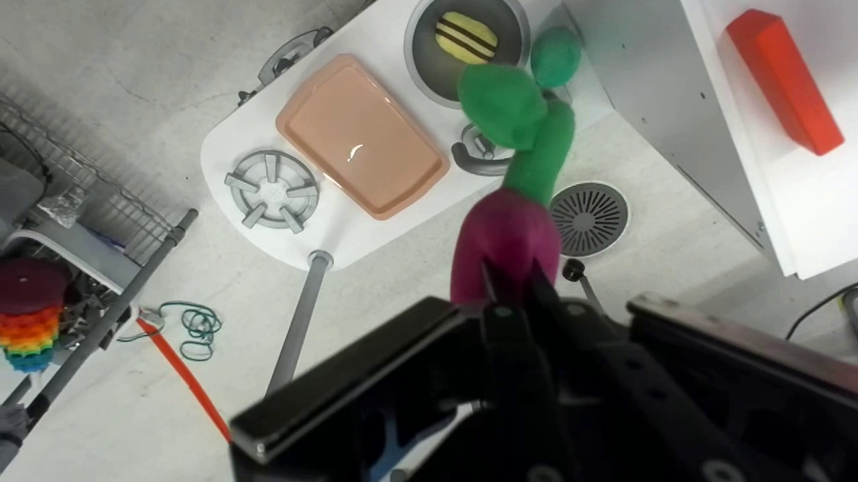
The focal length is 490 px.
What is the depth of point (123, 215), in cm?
124.4
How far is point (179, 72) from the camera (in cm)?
110.7
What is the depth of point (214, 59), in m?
1.091
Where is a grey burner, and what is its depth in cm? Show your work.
Location: (272, 183)
Endpoints: (226, 185), (318, 195)
Size in the image = sqrt((318 - 226)^2 + (195 - 185)^2) = 93 px
Actual size: about 13.5 cm
Distance = focal length * actual size / size in the image = 490 * 13.5 / 93 = 71.1 cm
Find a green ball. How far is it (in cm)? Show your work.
Location: (555, 52)
Endpoints: (555, 27), (555, 87)
Size in the image = 87 - 27 = 60 px
Actual size: about 7.2 cm
Distance = focal length * actual size / size in the image = 490 * 7.2 / 60 = 58.8 cm
